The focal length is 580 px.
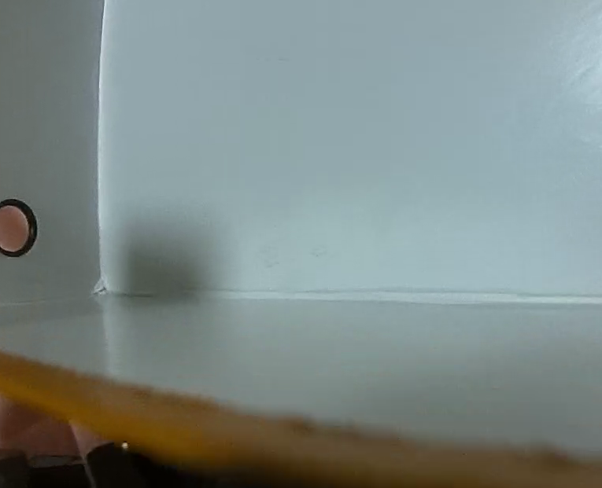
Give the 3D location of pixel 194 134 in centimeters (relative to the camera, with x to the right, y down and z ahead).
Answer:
(-3.8, -3.9, 19.9)

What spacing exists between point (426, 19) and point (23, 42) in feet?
0.494

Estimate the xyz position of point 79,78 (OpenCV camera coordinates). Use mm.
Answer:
(-91, -68, 214)

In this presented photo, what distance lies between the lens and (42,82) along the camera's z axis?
0.202 m

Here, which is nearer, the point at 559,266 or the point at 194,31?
the point at 559,266

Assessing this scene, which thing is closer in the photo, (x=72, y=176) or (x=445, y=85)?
(x=445, y=85)

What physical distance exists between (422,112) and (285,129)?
1.79 inches

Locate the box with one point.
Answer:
(288, 433)

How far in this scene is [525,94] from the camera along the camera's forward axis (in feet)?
0.440

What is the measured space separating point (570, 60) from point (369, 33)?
0.060 m

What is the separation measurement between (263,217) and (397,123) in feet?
0.175

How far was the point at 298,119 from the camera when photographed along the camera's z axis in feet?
0.568

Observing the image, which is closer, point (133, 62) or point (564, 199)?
point (564, 199)

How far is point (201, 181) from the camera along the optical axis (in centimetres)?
19.8

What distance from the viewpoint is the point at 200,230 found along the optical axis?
0.653ft

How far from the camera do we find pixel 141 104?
21.7 cm

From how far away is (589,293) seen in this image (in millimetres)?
123

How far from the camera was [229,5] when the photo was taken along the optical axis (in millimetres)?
189
